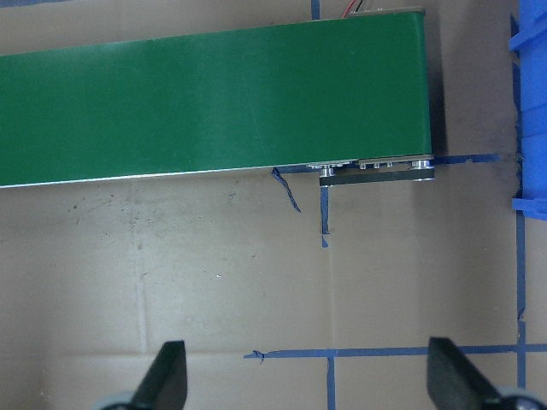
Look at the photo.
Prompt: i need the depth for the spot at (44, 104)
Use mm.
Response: 449

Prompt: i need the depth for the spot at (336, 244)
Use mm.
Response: 506

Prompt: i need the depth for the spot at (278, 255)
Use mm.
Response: 513

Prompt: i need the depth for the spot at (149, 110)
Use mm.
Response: 440

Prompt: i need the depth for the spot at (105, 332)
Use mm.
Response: 536

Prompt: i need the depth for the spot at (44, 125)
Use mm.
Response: 450

